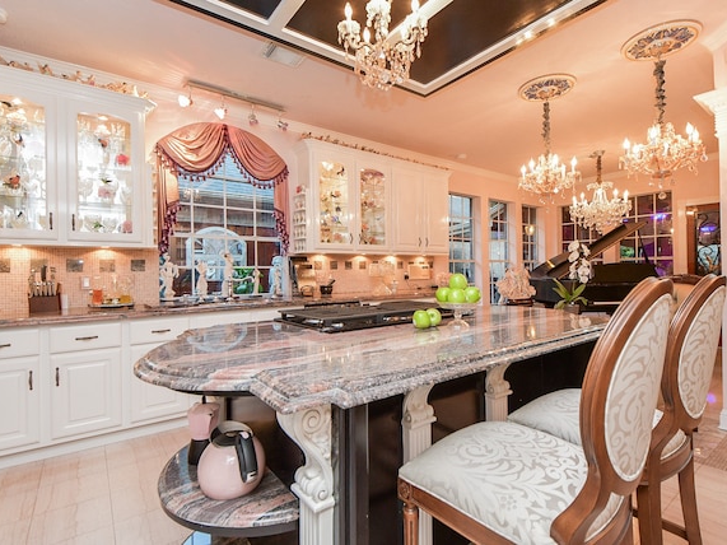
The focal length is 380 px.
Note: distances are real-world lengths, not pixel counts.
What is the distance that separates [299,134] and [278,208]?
35.1 inches

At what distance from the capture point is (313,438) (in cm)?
98

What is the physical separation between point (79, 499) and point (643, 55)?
482cm

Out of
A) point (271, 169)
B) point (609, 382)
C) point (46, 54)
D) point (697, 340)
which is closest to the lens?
point (609, 382)

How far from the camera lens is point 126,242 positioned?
308 cm

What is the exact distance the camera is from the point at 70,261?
10.2 feet

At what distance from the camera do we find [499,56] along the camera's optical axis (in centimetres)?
255

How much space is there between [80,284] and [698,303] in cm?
397

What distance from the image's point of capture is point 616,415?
2.76 ft

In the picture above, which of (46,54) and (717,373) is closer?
(46,54)

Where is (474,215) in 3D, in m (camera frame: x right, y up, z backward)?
(1.87, 0.95, -6.36)

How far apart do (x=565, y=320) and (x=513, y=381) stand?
1.36ft

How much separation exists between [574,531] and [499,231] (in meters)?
6.50

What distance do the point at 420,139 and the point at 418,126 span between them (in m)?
0.45

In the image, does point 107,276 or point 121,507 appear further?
point 107,276

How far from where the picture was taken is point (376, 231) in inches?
183

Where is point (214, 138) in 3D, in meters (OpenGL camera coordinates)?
(-1.45, 1.31, -3.67)

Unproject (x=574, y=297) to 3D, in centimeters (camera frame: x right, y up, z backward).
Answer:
(152, -18, -271)

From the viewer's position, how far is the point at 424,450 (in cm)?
126

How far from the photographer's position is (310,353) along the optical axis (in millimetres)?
1199

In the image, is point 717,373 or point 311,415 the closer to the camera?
point 311,415

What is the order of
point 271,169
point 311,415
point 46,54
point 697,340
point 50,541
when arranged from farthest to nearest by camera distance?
point 271,169 > point 46,54 > point 50,541 > point 697,340 > point 311,415

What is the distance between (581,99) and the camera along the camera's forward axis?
12.3 feet
